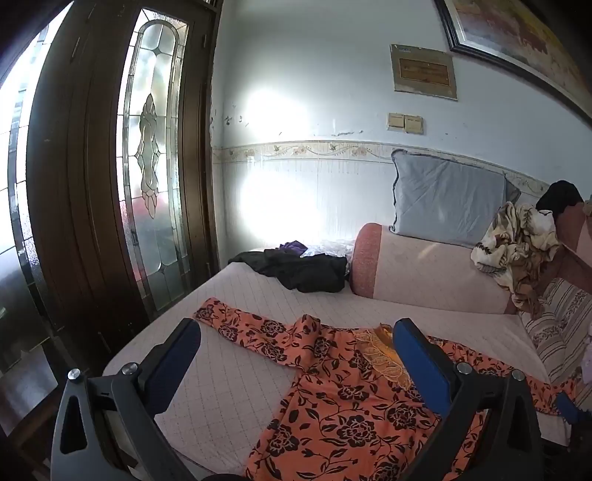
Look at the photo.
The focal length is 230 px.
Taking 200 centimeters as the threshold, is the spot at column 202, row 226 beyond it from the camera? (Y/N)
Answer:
N
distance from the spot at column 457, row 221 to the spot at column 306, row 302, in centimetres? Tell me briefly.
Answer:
Looks like 70.0 centimeters.
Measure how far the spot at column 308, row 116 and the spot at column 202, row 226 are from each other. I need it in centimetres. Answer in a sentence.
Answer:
It comes to 82.9 centimeters.
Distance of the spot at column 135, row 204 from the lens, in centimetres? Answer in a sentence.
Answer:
The spot at column 135, row 204 sits about 78.7 centimeters away.
